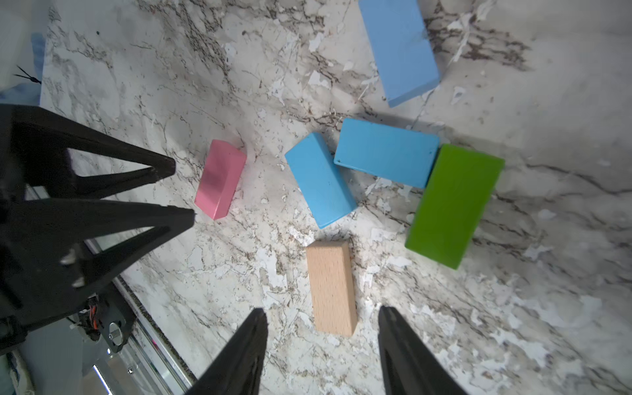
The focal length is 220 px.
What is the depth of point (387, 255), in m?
0.15
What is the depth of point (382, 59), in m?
0.13
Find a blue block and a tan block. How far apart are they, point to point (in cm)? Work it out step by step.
Blue block: pixel (391, 152), depth: about 13.3 cm
Tan block: pixel (328, 254), depth: about 15.7 cm
Gap across the image: about 7.3 cm
Depth gap = 15.7 - 13.3 = 2.4 cm
Straight-line distance = sqrt(gap across the image^2 + depth gap^2) = sqrt(7.3^2 + 2.4^2) = 7.7 cm
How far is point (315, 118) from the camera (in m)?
0.17
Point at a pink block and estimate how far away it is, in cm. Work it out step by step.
Pixel: (227, 159)
Opposite edges: (207, 214), (230, 144)
Apparent size = sqrt((230 - 207)^2 + (214 - 144)^2) = 74 px
Physical size: about 6.3 cm
Depth = focal length * physical size / apparent size = 220 * 6.3 / 74 = 18.7 cm
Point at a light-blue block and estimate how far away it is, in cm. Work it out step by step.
Pixel: (323, 187)
Opposite edges: (300, 141), (339, 218)
Apparent size = sqrt((339 - 300)^2 + (218 - 141)^2) = 86 px
Physical size: about 5.8 cm
Depth = focal length * physical size / apparent size = 220 * 5.8 / 86 = 14.8 cm
